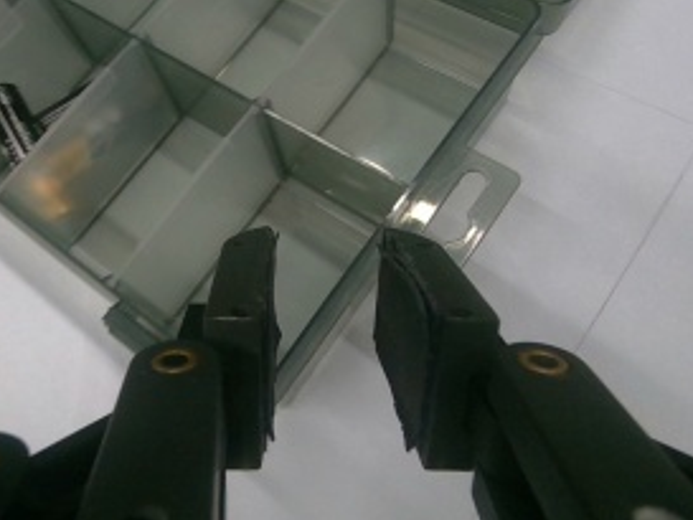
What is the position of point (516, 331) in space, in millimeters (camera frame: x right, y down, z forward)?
(48, 20, 165)

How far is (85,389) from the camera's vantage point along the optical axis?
166 mm

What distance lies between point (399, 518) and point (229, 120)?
0.127 metres

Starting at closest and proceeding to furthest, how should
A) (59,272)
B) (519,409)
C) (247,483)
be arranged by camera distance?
1. (519,409)
2. (247,483)
3. (59,272)

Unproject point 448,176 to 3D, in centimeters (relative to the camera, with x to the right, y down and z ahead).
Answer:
(2.5, -2.1, 14.4)

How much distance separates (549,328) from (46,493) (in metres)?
0.141

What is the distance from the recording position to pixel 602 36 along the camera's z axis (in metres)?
0.197

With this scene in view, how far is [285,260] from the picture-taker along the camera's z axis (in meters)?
0.176

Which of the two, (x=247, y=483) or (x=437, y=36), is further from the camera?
(x=437, y=36)

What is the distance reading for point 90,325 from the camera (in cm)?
17.3

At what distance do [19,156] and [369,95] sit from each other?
0.394 feet

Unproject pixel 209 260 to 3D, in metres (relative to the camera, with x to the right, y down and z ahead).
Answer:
(-0.044, 0.000, 0.172)

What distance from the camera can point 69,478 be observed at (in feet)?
0.198

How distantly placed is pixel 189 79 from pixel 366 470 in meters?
0.124

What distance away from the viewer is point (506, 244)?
174mm

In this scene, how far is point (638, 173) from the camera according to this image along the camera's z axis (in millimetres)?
179

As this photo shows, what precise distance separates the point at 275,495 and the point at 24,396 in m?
0.087

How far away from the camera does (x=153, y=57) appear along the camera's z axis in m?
0.163

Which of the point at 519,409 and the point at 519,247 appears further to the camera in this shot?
the point at 519,247

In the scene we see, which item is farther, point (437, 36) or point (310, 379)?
point (437, 36)

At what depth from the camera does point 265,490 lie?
154 millimetres

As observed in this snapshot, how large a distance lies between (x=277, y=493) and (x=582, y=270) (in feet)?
0.358

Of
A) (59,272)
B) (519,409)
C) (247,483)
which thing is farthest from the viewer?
(59,272)
